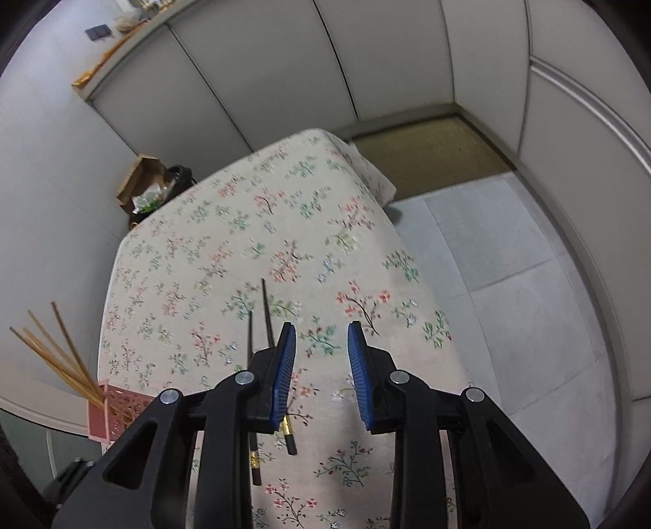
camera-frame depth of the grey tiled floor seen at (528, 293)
Approximately 43.5 cm.
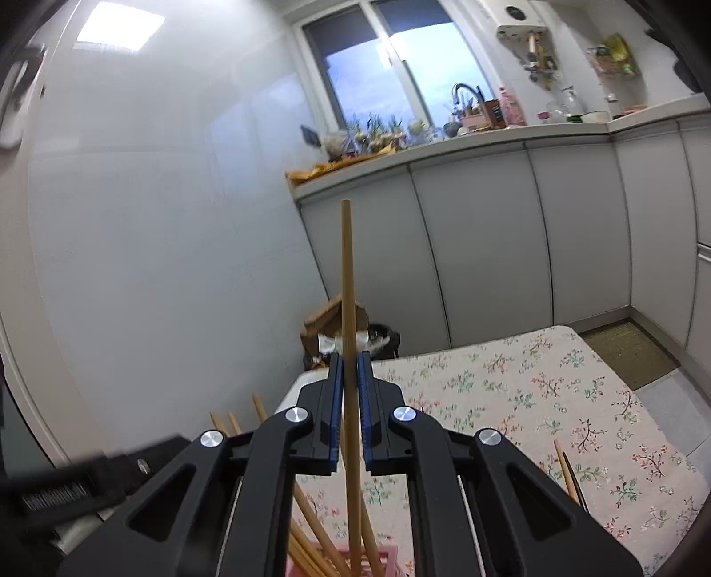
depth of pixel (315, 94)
Approximately 135.4 cm.
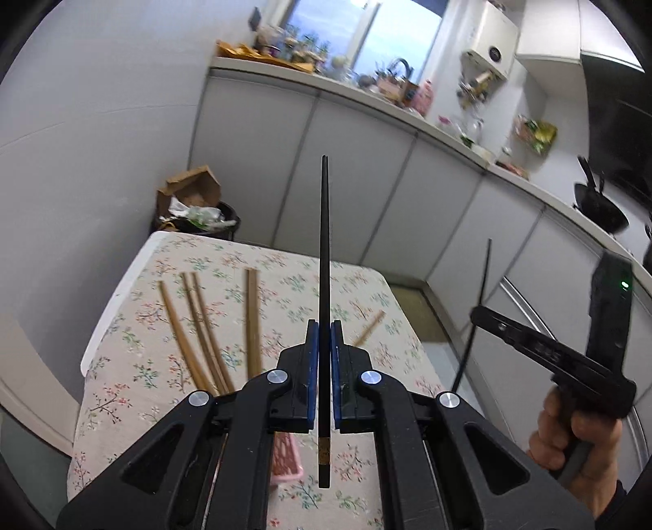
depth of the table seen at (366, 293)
Approximately 57.0 cm.
